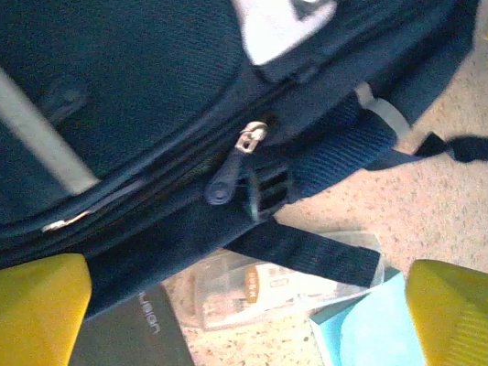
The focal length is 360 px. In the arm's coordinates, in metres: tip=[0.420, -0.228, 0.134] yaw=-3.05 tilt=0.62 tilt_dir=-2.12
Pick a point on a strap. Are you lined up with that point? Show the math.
Strap: pixel (306, 252)
Where the gripper would land, going straight down: (175, 217)
Gap right in the picture ≈ 0.081 m
Gap up in the picture ≈ -0.028 m
Picture right, in the arm's axes = (cos(yaw), sin(yaw)) = (cos(-3.05), sin(-3.05)) = (-0.996, -0.091)
Picture up, in the arm's axes = (-sin(yaw), cos(yaw)) = (0.091, -0.996)
Move = gap right × picture right + gap up × picture up = 0.081 × (-0.996, -0.091) + (-0.028) × (0.091, -0.996) = (-0.083, 0.021) m
New position = tip + move = (0.420, -0.228) + (-0.083, 0.021) = (0.337, -0.207) m
Length of the move = √((-0.083)² + 0.021²) = 0.086 m
Lined up (within 0.02 m)? 0.086 ≥ 0.02, so no
